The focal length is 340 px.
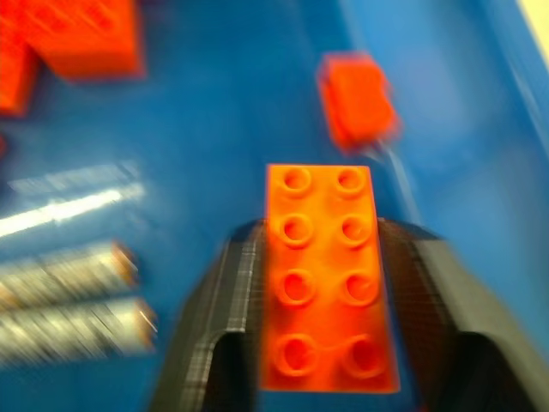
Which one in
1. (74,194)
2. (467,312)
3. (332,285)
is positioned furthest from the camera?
(74,194)

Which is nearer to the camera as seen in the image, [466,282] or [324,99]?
[466,282]

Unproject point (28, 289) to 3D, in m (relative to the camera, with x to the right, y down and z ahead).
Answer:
(-0.075, 0.026, 0.104)

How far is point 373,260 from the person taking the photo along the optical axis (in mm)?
93

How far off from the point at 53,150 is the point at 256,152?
7.7 centimetres

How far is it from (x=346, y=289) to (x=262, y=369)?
3.0 centimetres

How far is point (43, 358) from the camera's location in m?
0.103

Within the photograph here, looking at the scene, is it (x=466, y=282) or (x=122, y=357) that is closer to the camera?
(x=466, y=282)

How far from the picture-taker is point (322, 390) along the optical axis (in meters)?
0.079

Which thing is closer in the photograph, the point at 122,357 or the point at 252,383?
the point at 252,383

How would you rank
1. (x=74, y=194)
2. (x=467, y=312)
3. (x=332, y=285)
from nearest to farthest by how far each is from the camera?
(x=467, y=312)
(x=332, y=285)
(x=74, y=194)

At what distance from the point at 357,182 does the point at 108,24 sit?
10.8 cm

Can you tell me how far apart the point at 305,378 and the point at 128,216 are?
8.1cm

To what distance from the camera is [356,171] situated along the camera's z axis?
104 mm

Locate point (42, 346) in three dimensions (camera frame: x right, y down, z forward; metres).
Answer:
(-0.069, 0.043, 0.102)

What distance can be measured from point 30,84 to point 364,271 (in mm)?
141

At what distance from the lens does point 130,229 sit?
12.0 cm

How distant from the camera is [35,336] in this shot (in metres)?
0.101

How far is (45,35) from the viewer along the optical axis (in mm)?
121

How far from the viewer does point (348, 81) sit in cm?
12.2

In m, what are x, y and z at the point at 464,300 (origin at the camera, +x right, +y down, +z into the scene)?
(0.035, 0.017, 0.061)

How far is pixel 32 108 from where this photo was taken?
0.129 m
